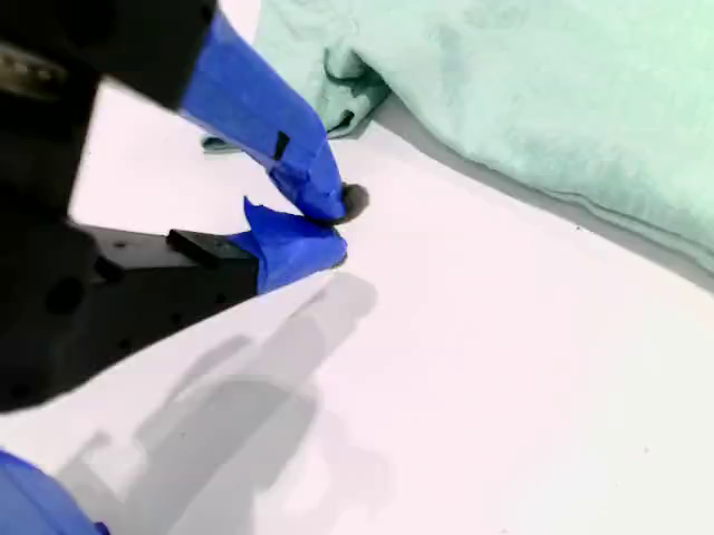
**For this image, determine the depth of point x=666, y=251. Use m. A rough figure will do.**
0.12 m

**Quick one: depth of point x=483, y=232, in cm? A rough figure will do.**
14 cm

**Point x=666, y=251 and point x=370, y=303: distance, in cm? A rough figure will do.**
9 cm

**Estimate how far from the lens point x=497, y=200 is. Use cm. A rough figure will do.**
15 cm

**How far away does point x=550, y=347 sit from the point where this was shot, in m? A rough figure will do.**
0.12 m

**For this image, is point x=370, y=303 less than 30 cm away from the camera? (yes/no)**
yes

